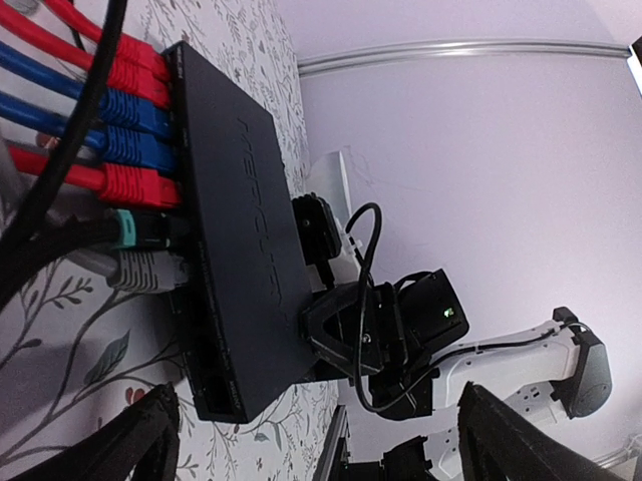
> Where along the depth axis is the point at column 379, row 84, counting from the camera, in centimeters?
69.6
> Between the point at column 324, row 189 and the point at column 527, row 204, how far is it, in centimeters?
44.9
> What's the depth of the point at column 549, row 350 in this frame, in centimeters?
30.1
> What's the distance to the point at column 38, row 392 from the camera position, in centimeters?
6.4
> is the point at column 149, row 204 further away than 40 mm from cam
Yes.
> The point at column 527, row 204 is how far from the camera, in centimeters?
62.5
